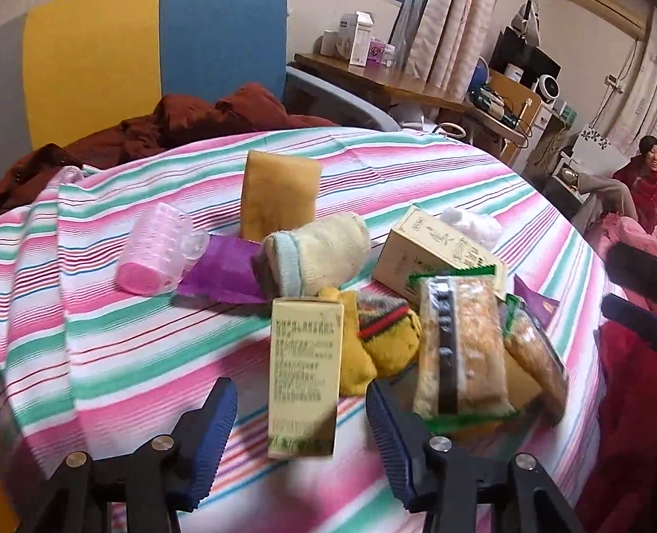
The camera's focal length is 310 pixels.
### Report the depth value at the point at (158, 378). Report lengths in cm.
Roughly 14.5 cm.

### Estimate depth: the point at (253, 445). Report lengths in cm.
Roughly 13.5 cm.

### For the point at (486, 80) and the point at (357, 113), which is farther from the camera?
The point at (486, 80).

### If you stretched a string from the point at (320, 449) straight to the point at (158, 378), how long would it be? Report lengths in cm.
Roughly 10.0 cm.

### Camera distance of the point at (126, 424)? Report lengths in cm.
Roughly 12.0 cm.

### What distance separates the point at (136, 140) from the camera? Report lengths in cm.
Roughly 50.1 cm.

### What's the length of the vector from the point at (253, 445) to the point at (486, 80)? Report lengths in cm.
Roughly 220.0 cm.

